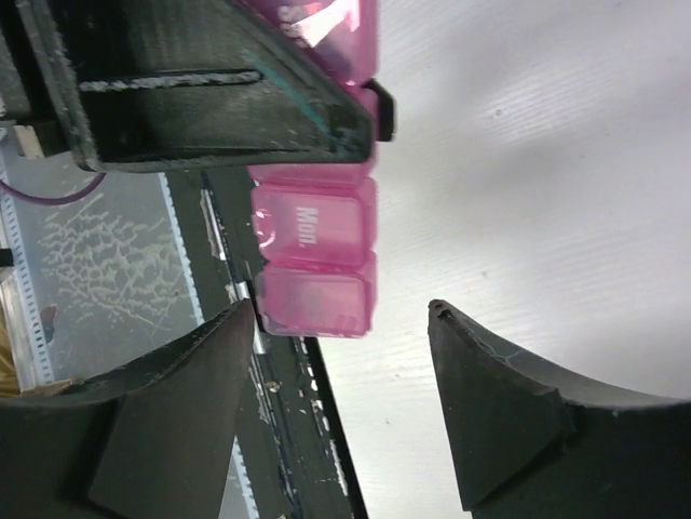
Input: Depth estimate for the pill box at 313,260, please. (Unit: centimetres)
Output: 14.2
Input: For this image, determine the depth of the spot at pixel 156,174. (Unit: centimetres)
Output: 44.5
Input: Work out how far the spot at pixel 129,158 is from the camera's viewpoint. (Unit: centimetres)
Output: 12.3
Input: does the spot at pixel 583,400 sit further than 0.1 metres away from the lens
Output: no
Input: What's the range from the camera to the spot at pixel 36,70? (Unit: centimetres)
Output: 11.3
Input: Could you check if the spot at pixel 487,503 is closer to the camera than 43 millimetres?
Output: no
